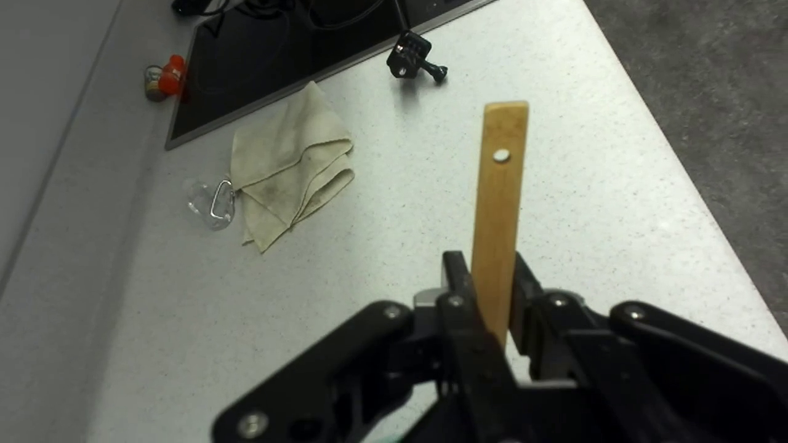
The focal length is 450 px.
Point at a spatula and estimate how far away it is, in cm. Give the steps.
Location: (500, 197)
Endpoints: (474, 221), (517, 225)
Size in pixels = sqrt((517 - 474)^2 + (225 - 221)^2) = 43 px
Physical size ≈ 1.3 cm
Distance = focal length * physical size / size in pixels = 450 * 1.3 / 43 = 13.6 cm
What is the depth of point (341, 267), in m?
0.415
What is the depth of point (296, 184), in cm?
48.5
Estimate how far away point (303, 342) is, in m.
0.393
